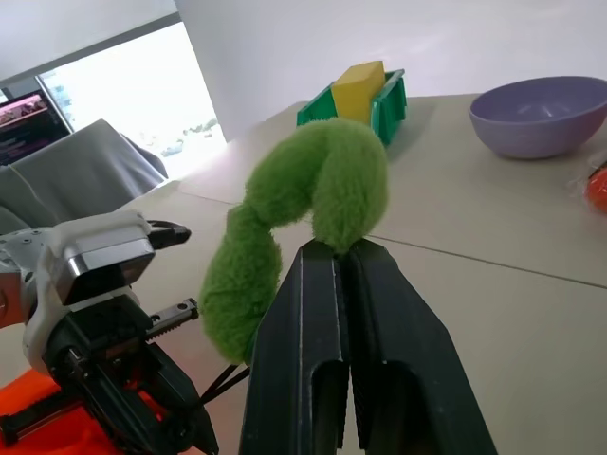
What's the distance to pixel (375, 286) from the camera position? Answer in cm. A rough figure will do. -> 7 cm
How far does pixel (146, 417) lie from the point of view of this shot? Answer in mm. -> 170 mm
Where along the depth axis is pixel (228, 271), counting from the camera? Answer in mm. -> 103 mm
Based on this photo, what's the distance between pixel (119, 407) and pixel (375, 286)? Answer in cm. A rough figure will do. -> 16 cm
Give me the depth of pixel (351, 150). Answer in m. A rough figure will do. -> 0.09 m
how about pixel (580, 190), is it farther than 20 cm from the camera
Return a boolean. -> true
